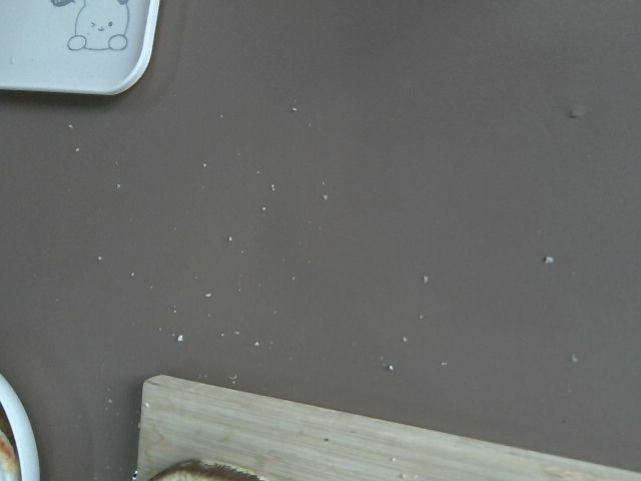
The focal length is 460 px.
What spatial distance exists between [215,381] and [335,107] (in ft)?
0.625

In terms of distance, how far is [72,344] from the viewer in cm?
34.7

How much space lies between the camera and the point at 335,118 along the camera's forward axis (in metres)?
0.282

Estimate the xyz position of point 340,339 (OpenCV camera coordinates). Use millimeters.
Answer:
(11, 59, 274)

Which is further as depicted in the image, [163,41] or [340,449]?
[163,41]

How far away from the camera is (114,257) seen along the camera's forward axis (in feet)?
1.106

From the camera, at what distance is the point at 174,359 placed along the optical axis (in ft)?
1.031

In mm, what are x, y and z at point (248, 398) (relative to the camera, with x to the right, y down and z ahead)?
(-44, 96, 279)

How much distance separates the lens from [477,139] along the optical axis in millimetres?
253

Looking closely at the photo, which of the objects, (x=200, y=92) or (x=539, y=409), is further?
(x=200, y=92)

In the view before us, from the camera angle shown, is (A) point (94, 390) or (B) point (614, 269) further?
(A) point (94, 390)

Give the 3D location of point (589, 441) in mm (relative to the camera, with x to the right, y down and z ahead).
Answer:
(131, 99, 226)

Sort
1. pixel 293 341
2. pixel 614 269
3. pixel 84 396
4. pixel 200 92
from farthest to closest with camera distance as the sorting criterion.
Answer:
pixel 84 396, pixel 200 92, pixel 293 341, pixel 614 269

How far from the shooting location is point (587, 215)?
0.232 metres

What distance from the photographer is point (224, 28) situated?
314 millimetres

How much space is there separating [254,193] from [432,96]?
0.123 meters

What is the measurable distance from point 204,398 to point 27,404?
17.8 centimetres

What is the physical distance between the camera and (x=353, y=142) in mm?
277

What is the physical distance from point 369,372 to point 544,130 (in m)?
0.162

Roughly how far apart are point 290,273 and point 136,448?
6.68 inches

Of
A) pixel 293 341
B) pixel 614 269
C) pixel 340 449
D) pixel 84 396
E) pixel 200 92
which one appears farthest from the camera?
pixel 84 396

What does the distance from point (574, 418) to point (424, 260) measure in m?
0.107

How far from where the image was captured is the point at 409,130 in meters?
0.266
